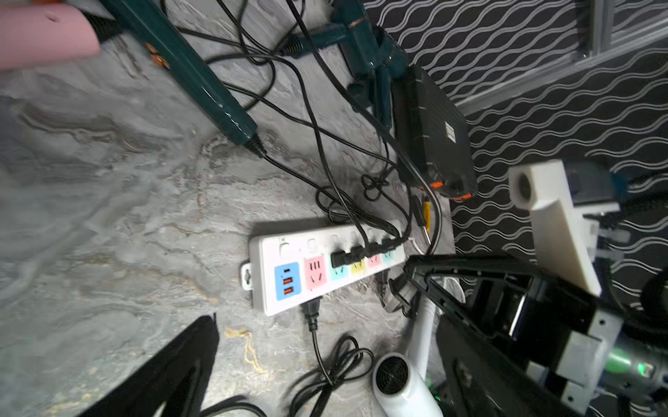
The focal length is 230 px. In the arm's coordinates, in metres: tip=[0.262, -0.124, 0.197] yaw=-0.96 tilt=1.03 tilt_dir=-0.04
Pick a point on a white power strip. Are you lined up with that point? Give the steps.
White power strip: at (288, 274)
Going straight down, the gripper lands at: (189, 295)
Offset right in the image ≈ 0.089 m
Offset up in the image ≈ 0.017 m
Image right, in the arm's axes = (cos(yaw), sin(yaw)) = (cos(-0.96), sin(-0.96)) = (0.574, -0.819)
Image up, in the arm's axes = (-sin(yaw), cos(yaw)) = (0.819, 0.574)
Move = offset right · image right + offset up · image up = 0.089 · (0.574, -0.819) + 0.017 · (0.819, 0.574) = (0.065, -0.063) m
Target = tip + move = (0.262, -0.124) + (0.065, -0.063) = (0.327, -0.187) m
Distance to move = √(0.065² + (-0.063)²) = 0.091 m
Lined up (within 0.02 m)? 0.091 ≥ 0.02, so no
